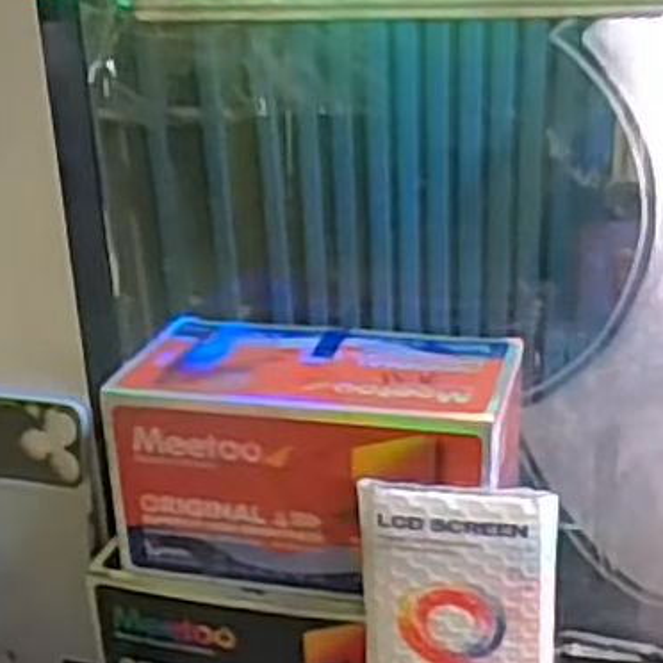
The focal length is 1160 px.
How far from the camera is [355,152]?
3.015ft

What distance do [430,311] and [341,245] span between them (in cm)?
8.9

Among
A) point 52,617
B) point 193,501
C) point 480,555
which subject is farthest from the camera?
point 52,617

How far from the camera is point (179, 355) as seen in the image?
1.785 feet

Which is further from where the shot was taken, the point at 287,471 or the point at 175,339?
the point at 175,339

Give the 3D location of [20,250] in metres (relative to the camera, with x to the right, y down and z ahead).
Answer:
(-0.146, -0.038, 0.547)

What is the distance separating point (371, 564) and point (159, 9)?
265 mm

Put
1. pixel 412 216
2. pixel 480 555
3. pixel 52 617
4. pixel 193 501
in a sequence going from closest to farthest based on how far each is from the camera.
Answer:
pixel 480 555 < pixel 193 501 < pixel 52 617 < pixel 412 216

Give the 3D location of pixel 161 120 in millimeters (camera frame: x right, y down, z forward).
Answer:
(-136, -168, 946)

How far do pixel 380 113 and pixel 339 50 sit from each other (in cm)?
5.5

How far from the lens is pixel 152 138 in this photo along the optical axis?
0.955 m

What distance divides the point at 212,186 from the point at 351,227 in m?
0.120

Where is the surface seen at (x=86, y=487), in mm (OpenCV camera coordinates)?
(-125, 80, 585)

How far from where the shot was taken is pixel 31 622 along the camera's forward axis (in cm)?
61.8

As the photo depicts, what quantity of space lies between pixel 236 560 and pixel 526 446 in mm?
161

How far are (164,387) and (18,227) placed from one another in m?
0.107

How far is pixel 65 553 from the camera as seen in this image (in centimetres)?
59.7

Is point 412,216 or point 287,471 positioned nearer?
point 287,471

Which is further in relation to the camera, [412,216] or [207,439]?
[412,216]

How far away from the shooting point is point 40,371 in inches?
22.47

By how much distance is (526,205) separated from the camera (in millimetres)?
897

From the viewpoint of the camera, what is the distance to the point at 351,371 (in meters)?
0.513

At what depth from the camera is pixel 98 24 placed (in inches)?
22.49
